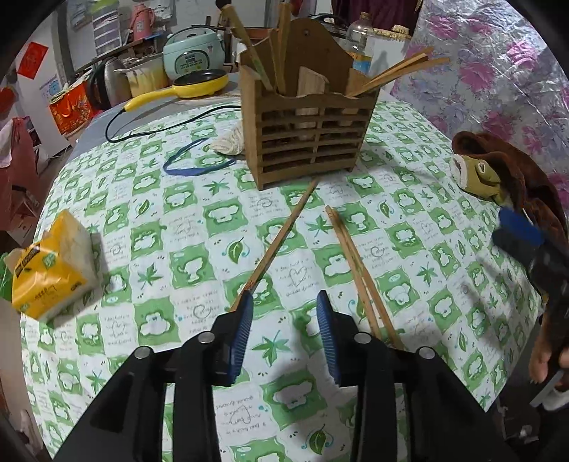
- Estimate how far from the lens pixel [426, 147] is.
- 36.7 centimetres
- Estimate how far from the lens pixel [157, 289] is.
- 18.0 centimetres
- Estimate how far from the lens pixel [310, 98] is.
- 17.7 centimetres
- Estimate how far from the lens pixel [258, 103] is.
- 16.6 centimetres
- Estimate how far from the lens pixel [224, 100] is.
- 41.7 centimetres
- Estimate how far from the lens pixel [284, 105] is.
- 17.6 centimetres
